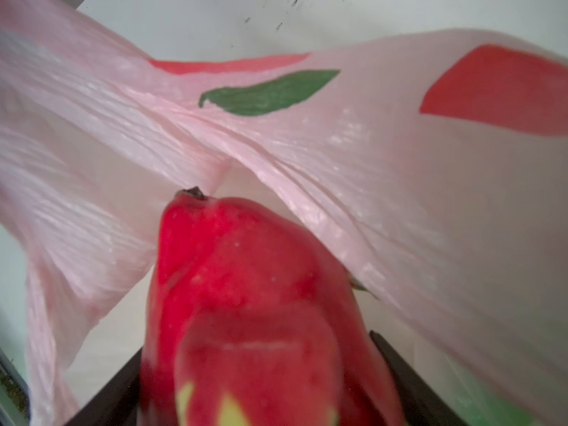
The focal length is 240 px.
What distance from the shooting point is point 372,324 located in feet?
0.464

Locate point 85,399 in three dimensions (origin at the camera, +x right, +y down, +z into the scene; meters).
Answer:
(-0.196, 0.172, 0.223)

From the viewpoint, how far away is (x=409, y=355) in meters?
0.147

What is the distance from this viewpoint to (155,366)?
0.063m

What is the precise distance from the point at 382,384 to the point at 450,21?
36.1 cm

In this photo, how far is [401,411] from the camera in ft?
0.242

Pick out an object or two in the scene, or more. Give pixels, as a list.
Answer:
- red dragon fruit (244, 280)

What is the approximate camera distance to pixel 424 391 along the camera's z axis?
0.230 feet

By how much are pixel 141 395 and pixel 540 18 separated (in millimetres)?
460

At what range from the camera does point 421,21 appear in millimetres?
282

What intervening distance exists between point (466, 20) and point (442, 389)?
347 mm

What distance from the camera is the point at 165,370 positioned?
61mm

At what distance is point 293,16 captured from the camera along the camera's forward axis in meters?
0.286

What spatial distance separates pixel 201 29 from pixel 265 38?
0.083 meters

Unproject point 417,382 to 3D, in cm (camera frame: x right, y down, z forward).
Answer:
(3.8, 4.5, 7.2)
